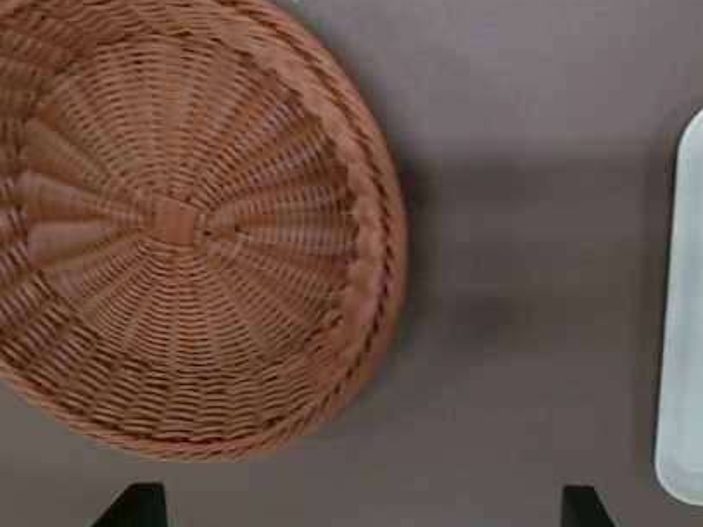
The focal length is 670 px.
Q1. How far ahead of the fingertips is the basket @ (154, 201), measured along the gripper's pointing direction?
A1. Still 26.0 centimeters.

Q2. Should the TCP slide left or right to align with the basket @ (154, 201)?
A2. Looks like left.

